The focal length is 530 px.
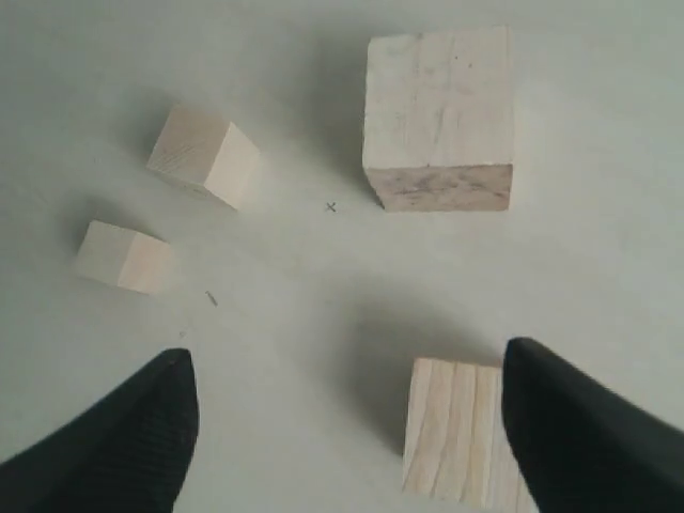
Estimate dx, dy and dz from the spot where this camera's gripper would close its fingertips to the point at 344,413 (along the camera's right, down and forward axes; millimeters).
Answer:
(1, 75, 206)

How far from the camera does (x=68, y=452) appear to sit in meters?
0.077

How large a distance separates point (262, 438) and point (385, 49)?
0.247m

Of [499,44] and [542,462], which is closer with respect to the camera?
[542,462]

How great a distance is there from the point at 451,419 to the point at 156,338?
21.9cm

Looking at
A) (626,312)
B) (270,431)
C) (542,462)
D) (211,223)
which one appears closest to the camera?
(542,462)

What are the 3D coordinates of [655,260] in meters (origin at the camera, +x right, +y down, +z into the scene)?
(0.180, 0.014, 0.304)

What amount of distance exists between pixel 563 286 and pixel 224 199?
0.226 meters

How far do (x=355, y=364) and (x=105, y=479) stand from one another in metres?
0.262

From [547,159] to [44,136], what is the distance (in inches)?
15.68

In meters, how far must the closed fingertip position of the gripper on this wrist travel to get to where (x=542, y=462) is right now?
0.042

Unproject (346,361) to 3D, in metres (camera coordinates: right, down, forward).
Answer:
(0.004, 0.079, 0.333)

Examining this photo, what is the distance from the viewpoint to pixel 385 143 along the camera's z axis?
0.278 meters

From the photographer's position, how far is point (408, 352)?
1.067ft

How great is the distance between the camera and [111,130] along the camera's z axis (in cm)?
43.2

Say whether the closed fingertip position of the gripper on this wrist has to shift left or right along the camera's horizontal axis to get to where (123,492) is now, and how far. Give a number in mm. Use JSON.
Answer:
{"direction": "left", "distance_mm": 36}

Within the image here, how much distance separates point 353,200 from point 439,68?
0.367 feet

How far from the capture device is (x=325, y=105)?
0.387m

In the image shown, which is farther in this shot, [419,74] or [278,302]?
[278,302]

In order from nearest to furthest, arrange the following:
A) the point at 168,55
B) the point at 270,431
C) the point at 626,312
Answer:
the point at 626,312 → the point at 270,431 → the point at 168,55

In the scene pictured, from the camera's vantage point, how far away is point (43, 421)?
37.9cm

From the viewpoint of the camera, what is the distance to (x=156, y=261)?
0.380m

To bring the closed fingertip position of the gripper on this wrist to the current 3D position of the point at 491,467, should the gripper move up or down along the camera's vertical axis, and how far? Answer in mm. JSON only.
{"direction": "down", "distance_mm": 73}

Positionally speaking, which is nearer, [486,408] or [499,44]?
[486,408]

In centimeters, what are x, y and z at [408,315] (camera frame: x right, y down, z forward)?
(4.3, 5.0, 33.1)

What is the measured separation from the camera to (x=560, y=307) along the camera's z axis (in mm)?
310

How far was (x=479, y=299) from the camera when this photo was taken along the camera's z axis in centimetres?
32.3
